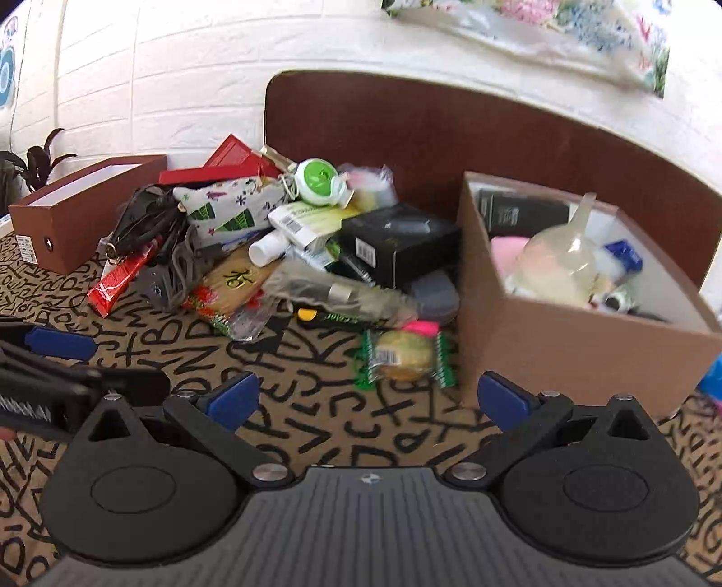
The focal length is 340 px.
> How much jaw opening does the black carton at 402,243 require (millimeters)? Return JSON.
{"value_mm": 118}
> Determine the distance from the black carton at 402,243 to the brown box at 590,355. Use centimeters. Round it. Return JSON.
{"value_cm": 21}
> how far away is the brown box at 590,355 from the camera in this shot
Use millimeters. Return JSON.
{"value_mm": 211}
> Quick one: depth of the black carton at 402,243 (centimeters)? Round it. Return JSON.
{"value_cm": 34}
